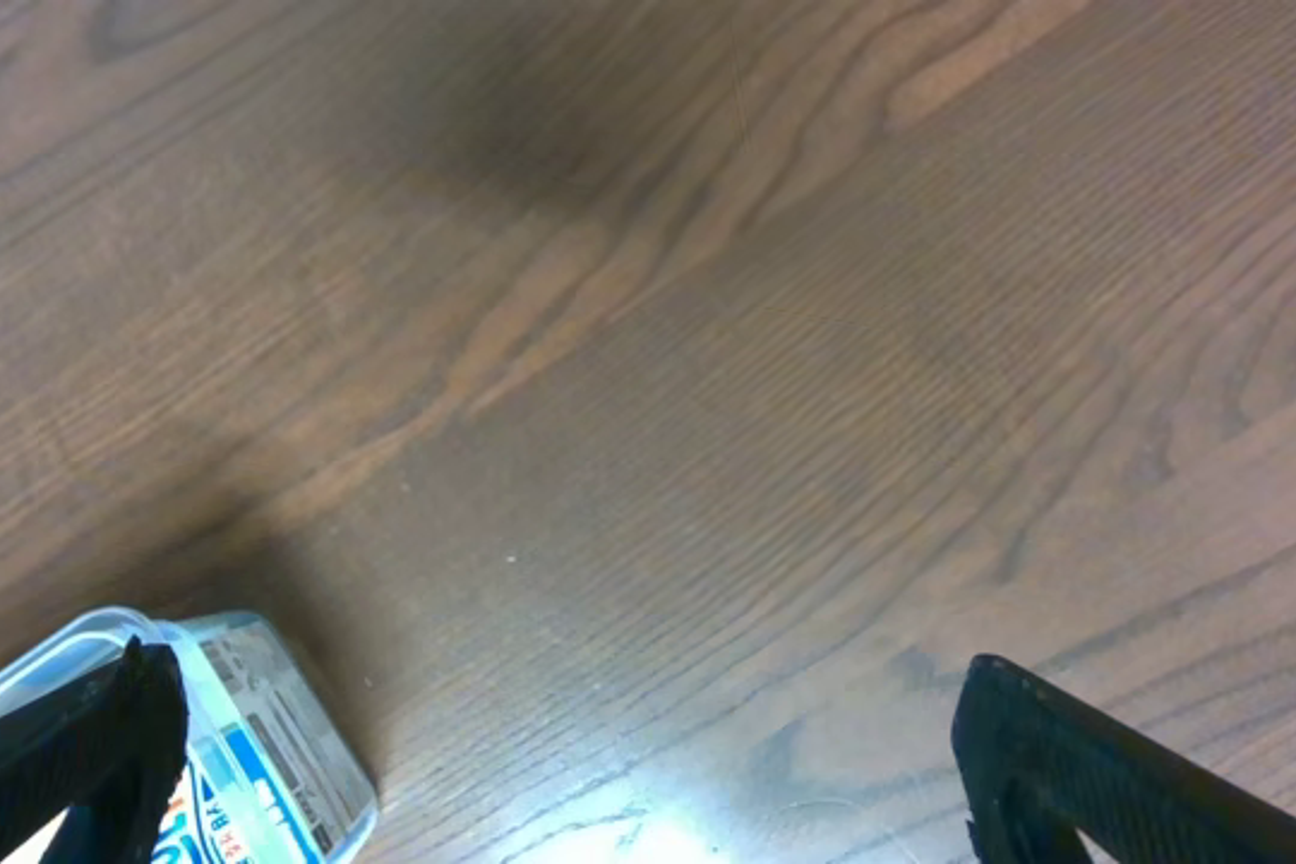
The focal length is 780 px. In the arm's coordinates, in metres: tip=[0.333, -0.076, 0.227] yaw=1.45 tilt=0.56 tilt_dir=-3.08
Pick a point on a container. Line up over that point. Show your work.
Container: pixel (274, 802)
Where the gripper would land: (634, 579)
Offset right in the image ≈ -0.125 m
Offset up in the image ≈ -0.076 m
Image right, in the arm's axes = (cos(yaw), sin(yaw)) = (cos(1.45), sin(1.45)) = (0.121, 0.993)
Image up, in the arm's axes = (-sin(yaw), cos(yaw)) = (-0.993, 0.121)
Move = offset right · image right + offset up · image up = -0.125 · (0.121, 0.993) + (-0.076) · (-0.993, 0.121) = (0.060, -0.133) m
Target = tip + move = (0.333, -0.076) + (0.060, -0.133) = (0.393, -0.209) m
Length of the move = √(0.060² + (-0.133)²) = 0.146 m
Lined up already (within 0.02 m)? 0.146 ≥ 0.02, so no
